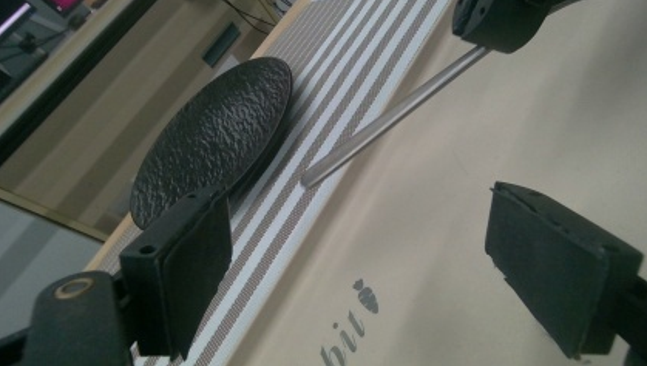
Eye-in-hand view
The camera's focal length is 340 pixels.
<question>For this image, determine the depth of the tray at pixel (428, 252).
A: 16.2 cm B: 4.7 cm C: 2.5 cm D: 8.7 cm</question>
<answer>A</answer>
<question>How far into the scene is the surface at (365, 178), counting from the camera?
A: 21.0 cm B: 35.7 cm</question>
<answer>A</answer>
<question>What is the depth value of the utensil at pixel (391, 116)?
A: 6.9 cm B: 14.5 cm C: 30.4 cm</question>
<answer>B</answer>
